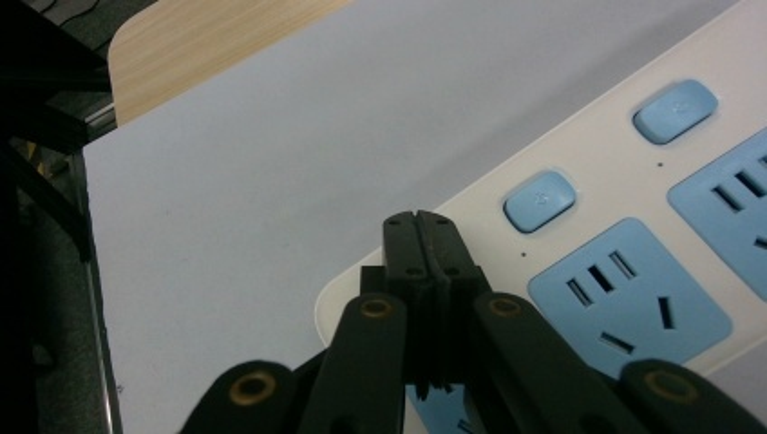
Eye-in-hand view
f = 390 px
From the small blue button at (539, 199) to the power strip at (577, 272) it is 2.1 centimetres.
Lengthwise, the small blue button comes in at around 1.8 centimetres.
In reality, the small blue button is 1.2 centimetres wide.
